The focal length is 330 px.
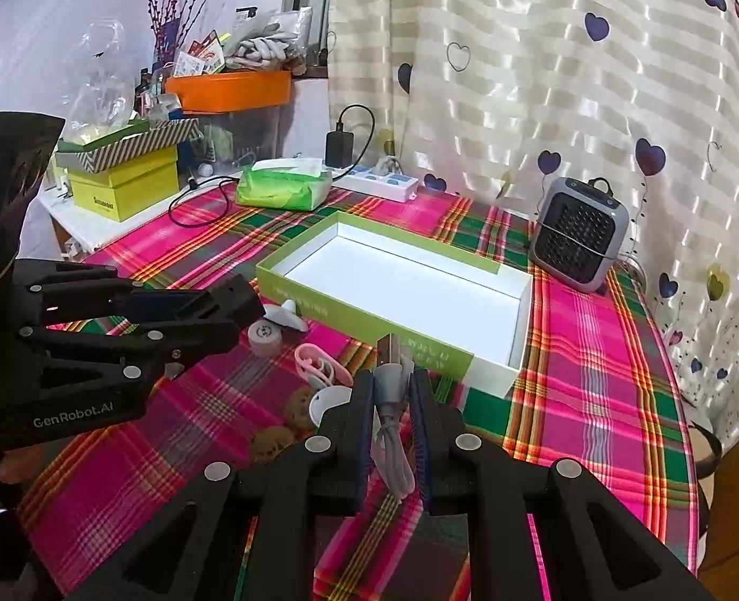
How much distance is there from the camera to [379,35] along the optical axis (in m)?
0.440

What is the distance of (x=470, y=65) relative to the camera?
42.1cm

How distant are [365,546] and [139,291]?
0.607ft

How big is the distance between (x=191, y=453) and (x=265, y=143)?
2.172 feet

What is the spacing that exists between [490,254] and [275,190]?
1.067 feet

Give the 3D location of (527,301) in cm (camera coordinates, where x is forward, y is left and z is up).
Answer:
(29.7, -15.5, -0.1)

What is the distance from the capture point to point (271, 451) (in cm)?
16.7

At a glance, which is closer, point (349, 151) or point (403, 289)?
point (403, 289)

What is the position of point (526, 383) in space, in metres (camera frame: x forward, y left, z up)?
(0.250, -0.133, -0.071)

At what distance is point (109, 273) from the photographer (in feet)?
0.473

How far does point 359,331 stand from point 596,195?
32.4 centimetres

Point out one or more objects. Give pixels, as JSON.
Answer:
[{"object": "white USB cable", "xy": [390, 393]}]

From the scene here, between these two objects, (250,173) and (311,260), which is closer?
(311,260)

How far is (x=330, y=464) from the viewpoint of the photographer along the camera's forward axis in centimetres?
7.6

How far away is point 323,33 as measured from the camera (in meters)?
0.570

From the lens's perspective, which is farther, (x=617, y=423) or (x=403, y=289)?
(x=403, y=289)

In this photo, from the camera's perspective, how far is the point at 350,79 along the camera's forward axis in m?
0.528

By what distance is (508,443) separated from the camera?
0.206 m
